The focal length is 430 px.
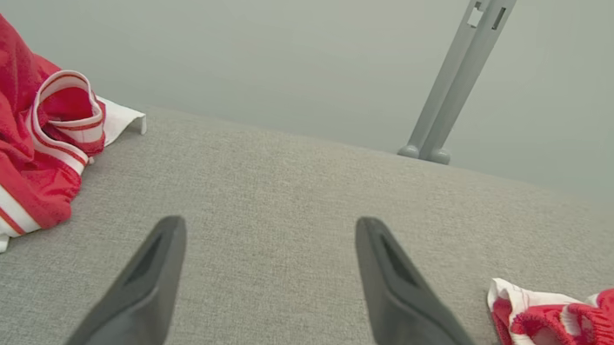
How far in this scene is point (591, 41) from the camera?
71.5 cm

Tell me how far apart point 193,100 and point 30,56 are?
0.451 meters

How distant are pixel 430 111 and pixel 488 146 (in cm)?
13.5

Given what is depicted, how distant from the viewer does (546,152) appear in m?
0.818

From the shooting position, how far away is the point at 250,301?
24.4 cm

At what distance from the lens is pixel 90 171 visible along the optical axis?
307 mm

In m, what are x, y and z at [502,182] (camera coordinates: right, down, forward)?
(0.213, 0.012, 0.494)

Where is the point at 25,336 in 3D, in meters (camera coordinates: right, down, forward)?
(-0.141, 0.082, 0.190)

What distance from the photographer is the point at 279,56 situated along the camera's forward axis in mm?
692

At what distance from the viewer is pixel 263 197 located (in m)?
0.331

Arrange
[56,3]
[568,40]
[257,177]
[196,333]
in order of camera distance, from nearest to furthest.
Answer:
1. [196,333]
2. [257,177]
3. [56,3]
4. [568,40]

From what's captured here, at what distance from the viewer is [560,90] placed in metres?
0.756

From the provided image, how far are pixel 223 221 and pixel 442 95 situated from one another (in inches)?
21.84

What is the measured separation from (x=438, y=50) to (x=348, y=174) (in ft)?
1.304

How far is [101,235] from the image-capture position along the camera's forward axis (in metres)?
0.255

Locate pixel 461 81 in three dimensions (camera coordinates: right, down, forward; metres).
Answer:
(0.249, -0.148, 0.740)

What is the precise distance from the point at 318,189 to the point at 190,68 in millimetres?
427

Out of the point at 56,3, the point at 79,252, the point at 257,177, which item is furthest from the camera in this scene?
the point at 56,3

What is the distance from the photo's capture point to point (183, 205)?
0.300 m

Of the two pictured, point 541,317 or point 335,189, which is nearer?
point 541,317

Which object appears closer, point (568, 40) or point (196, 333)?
point (196, 333)

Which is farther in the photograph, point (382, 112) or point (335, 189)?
point (382, 112)

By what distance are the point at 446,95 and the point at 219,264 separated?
0.595 metres
